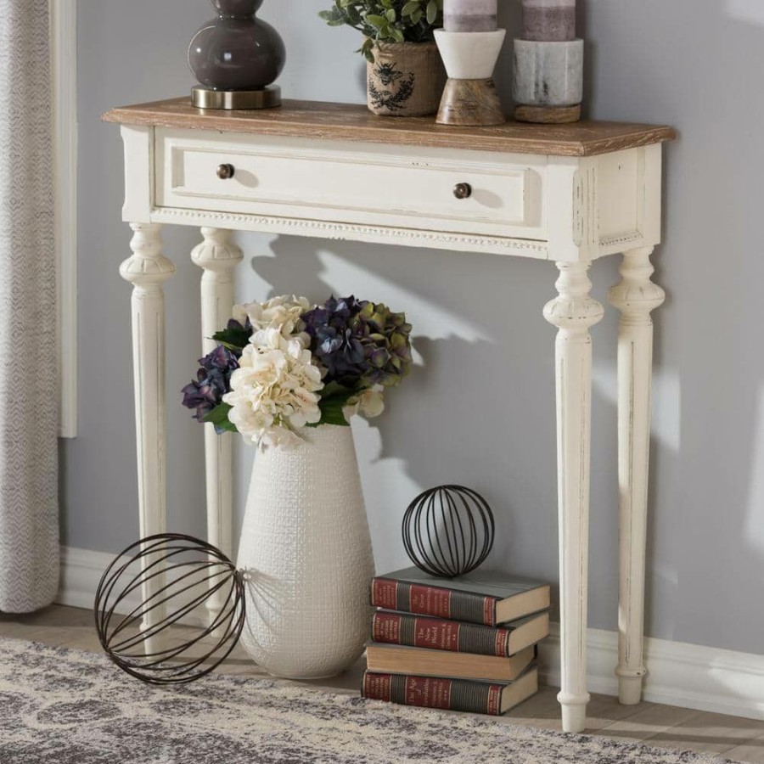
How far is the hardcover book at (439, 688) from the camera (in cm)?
420.4
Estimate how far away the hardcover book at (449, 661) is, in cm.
421.4
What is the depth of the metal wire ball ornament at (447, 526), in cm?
450.3
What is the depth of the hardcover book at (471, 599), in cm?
424.4
